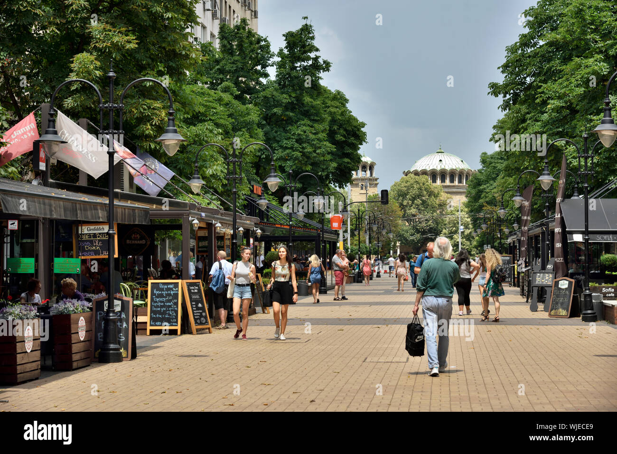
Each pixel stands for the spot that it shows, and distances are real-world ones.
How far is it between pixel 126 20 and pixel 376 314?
13.1 meters

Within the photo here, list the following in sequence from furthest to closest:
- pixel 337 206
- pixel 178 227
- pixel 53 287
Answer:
pixel 337 206 → pixel 178 227 → pixel 53 287

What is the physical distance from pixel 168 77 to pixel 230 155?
30.0 ft

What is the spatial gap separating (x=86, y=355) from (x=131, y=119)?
49.1ft

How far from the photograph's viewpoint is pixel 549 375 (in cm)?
1028

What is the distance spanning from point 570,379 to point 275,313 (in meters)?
6.60

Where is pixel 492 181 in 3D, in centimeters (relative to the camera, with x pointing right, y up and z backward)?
(1740, 431, -7294)

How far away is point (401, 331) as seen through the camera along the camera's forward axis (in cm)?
1659

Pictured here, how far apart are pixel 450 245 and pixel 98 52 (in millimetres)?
17355

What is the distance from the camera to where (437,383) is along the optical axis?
9.71 metres

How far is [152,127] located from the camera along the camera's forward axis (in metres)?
25.6

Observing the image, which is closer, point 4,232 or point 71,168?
point 4,232

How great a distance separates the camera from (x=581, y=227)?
930 inches

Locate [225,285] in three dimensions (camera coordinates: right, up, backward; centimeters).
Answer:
(-200, -141, -1852)

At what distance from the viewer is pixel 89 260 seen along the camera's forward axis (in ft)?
67.8

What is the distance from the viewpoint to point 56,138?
43.0 feet

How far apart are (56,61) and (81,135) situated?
678 cm

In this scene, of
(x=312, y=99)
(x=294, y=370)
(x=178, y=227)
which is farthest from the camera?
(x=312, y=99)

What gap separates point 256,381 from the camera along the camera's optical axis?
998 cm

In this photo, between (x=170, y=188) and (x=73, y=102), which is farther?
(x=170, y=188)

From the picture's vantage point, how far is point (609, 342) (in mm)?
14430

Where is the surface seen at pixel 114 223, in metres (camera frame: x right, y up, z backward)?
(-3.42, 0.06, -13.56)

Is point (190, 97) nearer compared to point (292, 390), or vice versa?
point (292, 390)
